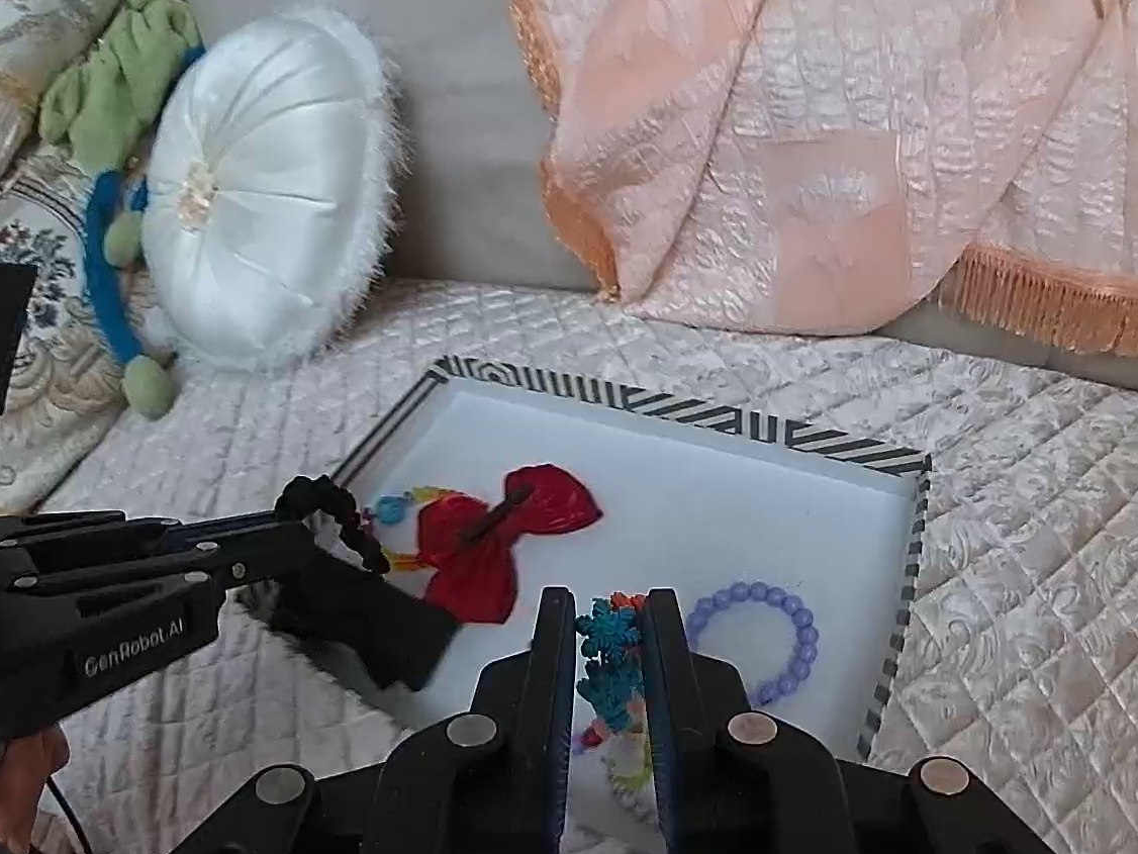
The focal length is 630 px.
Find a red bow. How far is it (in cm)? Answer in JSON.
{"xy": [468, 538], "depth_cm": 33.1}
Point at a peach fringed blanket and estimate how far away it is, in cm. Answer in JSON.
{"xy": [1030, 27], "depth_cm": 23.0}
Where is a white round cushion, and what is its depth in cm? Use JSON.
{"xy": [277, 136], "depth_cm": 44.5}
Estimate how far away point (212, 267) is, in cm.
50.1
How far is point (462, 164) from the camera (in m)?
0.532
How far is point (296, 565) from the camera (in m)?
0.199
